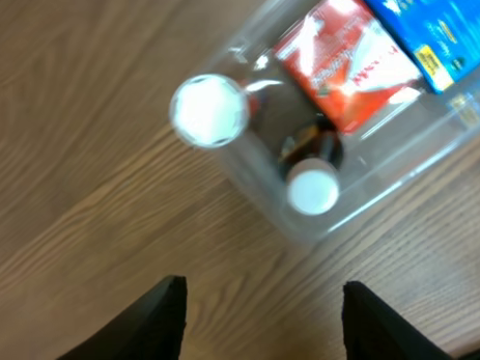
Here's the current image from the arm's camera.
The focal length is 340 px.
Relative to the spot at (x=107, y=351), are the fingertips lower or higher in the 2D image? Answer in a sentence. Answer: In the 2D image, the fingertips appear higher than the spot at (x=107, y=351).
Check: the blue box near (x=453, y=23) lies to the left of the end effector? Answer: no
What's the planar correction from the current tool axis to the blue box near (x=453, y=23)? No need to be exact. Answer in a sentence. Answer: Aligning the claw with the blue box near (x=453, y=23) in the gripper frame takes 13 cm right and 6 cm up.
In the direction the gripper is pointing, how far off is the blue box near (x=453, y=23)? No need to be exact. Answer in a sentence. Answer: The gripper's remaining advance to be level with the blue box near (x=453, y=23) is 18 cm.
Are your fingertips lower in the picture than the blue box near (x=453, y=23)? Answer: Yes.
